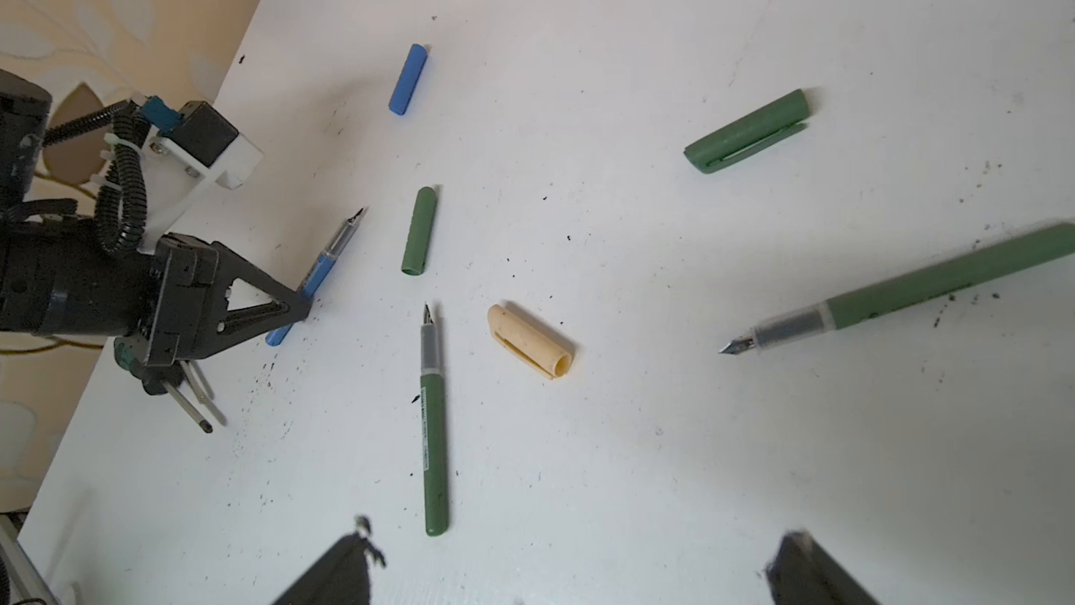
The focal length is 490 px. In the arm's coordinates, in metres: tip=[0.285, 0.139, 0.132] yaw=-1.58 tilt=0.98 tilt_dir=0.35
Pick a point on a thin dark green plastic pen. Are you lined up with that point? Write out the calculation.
Thin dark green plastic pen: pixel (430, 373)
Where the gripper would land, going straight down: (714, 540)
Error right in the image ≈ -0.154 m
Error up in the image ≈ 0.081 m
Image right, in the arm's axes = (cos(yaw), sin(yaw)) = (cos(-1.58), sin(-1.58)) = (-0.009, -1.000)
Image up, in the arm's axes = (-sin(yaw), cos(yaw)) = (1.000, -0.009)
Move = error right × image right + error up × image up = -0.154 × (-0.009, -1.000) + 0.081 × (1.000, -0.009) = (0.082, 0.153) m
New position = tip + move = (0.285, 0.139) + (0.082, 0.153) = (0.367, 0.292) m
Length of the move = √(0.082² + 0.153²) = 0.174 m
Lined up (within 0.02 m)? 0.174 ≥ 0.02, so no
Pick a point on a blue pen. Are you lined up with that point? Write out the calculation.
Blue pen: pixel (328, 256)
Where the gripper would land, going straight down: (714, 540)
Error right in the image ≈ -0.272 m
Error up in the image ≈ 0.182 m
Image right, in the arm's axes = (cos(yaw), sin(yaw)) = (cos(-1.58), sin(-1.58)) = (-0.009, -1.000)
Image up, in the arm's axes = (-sin(yaw), cos(yaw)) = (1.000, -0.009)
Move = error right × image right + error up × image up = -0.272 × (-0.009, -1.000) + 0.182 × (1.000, -0.009) = (0.184, 0.270) m
New position = tip + move = (0.285, 0.139) + (0.184, 0.270) = (0.469, 0.409) m
Length of the move = √(0.184² + 0.270²) = 0.327 m
Lined up (within 0.02 m)? 0.327 ≥ 0.02, so no
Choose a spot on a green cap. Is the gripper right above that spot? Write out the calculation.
Green cap: pixel (425, 205)
Where the gripper would land, going straight down: (714, 540)
Error right in the image ≈ -0.171 m
Error up in the image ≈ 0.192 m
Image right, in the arm's axes = (cos(yaw), sin(yaw)) = (cos(-1.58), sin(-1.58)) = (-0.009, -1.000)
Image up, in the arm's axes = (-sin(yaw), cos(yaw)) = (1.000, -0.009)
Move = error right × image right + error up × image up = -0.171 × (-0.009, -1.000) + 0.192 × (1.000, -0.009) = (0.194, 0.169) m
New position = tip + move = (0.285, 0.139) + (0.194, 0.169) = (0.479, 0.308) m
Length of the move = √(0.194² + 0.169²) = 0.257 m
Lined up (within 0.02 m)? 0.257 ≥ 0.02, so no
